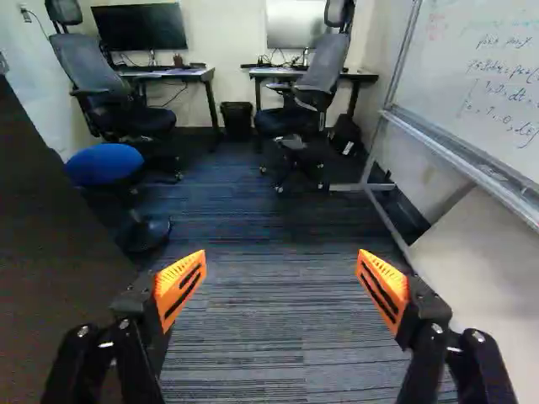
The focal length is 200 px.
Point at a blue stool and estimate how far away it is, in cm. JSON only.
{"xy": [104, 164], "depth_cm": 89.1}
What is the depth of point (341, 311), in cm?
96.0
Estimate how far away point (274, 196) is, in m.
1.647
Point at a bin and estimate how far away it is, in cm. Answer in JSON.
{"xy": [237, 119], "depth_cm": 235.6}
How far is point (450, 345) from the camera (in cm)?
9.9
